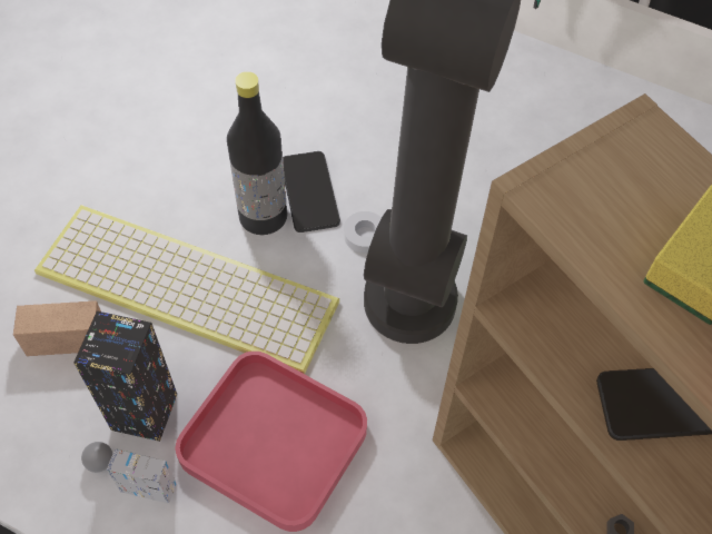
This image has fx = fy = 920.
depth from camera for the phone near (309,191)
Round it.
146 cm
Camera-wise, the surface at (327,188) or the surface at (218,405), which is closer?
the surface at (218,405)
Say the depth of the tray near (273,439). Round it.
125 cm
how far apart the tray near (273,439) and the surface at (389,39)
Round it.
59 cm
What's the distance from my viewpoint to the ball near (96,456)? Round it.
119 cm
